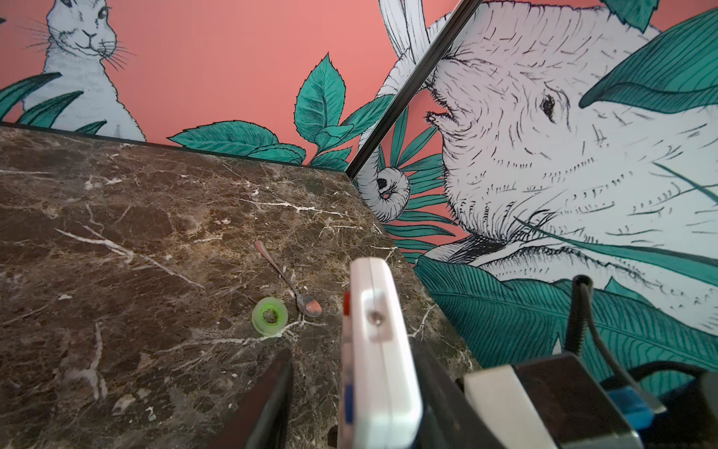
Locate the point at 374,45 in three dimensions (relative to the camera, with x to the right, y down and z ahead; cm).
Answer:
(5.8, -39.2, 61.5)

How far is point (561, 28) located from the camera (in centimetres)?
54.4

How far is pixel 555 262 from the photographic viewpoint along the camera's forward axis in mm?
565

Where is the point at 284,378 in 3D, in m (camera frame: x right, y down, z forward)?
(-0.021, 0.047, 0.078)

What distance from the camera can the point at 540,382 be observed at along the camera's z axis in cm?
9.6

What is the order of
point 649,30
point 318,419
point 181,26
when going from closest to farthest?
point 318,419
point 181,26
point 649,30

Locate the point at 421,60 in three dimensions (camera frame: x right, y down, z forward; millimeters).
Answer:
(203, -422, 726)

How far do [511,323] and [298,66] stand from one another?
0.761 m

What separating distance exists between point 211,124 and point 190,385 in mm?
454

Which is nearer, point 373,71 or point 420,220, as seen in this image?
point 373,71

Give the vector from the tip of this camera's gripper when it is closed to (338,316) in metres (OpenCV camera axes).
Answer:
(-0.023, 0.117, 0.359)

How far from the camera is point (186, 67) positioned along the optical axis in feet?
1.443

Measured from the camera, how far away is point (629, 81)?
48.0cm

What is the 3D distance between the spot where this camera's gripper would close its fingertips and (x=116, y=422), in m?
0.283

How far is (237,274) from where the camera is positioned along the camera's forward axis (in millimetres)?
393

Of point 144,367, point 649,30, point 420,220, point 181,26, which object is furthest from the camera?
point 420,220

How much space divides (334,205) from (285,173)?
0.488 feet

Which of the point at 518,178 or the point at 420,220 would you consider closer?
the point at 518,178

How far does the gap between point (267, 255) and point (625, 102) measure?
73.0 centimetres

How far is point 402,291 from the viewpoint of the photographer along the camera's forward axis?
615 mm

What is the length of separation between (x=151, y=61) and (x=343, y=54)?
374 mm

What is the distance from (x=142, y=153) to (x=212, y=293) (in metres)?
0.273

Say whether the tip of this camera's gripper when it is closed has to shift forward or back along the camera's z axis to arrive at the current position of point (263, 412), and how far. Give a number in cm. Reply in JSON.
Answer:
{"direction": "back", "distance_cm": 2.9}

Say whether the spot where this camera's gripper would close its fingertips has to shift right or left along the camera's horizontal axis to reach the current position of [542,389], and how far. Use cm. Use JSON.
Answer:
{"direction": "right", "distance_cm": 7.2}

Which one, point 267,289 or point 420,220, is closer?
point 267,289

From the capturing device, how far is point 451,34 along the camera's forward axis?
679 mm

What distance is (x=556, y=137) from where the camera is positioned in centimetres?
55.6
